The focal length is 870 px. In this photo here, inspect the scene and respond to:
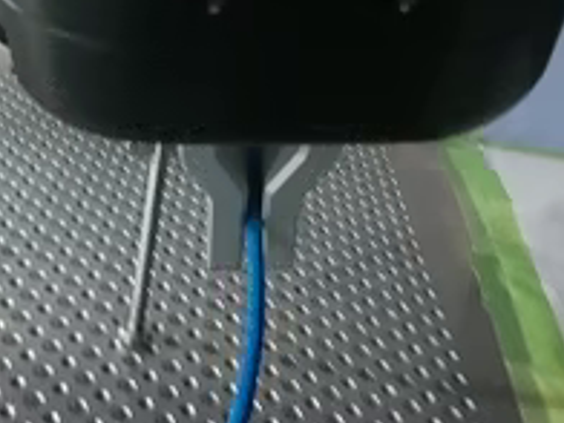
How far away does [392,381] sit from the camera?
0.456 meters

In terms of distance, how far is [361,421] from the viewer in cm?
42.2

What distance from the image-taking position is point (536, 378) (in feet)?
1.601

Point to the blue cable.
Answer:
(248, 378)

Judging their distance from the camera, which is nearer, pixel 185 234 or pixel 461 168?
pixel 185 234

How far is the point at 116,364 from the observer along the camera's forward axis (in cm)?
41.9

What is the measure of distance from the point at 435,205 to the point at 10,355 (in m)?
0.357

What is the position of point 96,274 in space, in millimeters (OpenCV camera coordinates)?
(-105, 36, 487)

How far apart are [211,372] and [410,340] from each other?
0.398 ft

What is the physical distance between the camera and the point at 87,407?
0.391 m

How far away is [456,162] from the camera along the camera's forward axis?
745 mm

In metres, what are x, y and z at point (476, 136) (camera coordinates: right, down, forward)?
(0.175, -0.068, 0.820)

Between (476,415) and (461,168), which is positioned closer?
(476,415)

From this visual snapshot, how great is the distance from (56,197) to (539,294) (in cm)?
31.4

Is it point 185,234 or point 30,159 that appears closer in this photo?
point 185,234

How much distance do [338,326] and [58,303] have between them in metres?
0.154

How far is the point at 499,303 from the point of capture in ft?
1.810

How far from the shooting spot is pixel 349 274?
21.48 inches
